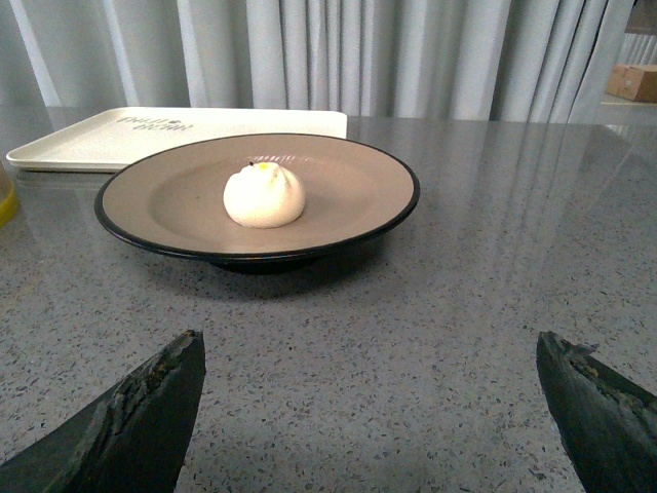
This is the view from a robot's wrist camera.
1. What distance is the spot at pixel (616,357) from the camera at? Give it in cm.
Maybe 21.5 cm.
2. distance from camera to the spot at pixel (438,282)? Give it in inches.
10.7 in, roughly.
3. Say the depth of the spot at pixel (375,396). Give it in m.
Roughly 0.191 m.
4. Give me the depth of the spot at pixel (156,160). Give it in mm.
329 mm.
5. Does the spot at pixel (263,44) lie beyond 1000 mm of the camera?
No
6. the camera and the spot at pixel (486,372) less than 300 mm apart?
Yes
